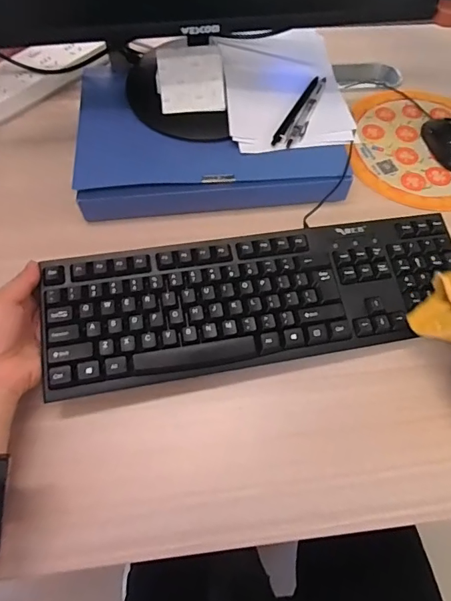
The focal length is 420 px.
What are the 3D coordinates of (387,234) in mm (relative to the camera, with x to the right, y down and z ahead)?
(179, -73, 459)

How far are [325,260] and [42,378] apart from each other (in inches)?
11.55

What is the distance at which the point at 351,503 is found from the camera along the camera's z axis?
37.0cm

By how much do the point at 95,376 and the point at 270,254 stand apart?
0.206 meters

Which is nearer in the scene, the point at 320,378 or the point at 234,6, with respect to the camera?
the point at 320,378

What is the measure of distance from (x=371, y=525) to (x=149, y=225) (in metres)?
0.394

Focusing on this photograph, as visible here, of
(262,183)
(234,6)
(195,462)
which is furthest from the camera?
(234,6)

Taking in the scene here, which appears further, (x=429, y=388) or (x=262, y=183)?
(x=262, y=183)

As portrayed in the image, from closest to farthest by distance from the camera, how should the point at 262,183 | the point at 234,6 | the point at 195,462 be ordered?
the point at 195,462, the point at 262,183, the point at 234,6

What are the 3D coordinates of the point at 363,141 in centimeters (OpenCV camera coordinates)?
(18.9, -21.6, 57.0)

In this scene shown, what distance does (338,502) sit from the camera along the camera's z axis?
0.369 m

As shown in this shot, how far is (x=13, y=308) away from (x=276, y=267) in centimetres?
24.8

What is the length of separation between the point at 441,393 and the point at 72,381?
1.146 feet

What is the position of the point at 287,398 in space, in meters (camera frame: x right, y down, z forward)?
(0.060, 0.093, 0.402)

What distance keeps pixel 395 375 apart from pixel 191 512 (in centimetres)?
23.3

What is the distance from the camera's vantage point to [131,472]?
1.243 ft

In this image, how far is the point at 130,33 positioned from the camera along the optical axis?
574 millimetres

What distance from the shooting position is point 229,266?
0.429 m

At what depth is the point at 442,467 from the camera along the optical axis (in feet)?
1.251

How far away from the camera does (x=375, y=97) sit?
613 mm

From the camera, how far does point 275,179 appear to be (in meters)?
0.489

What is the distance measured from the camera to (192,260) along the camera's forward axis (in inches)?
16.88

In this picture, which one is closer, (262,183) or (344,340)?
(344,340)
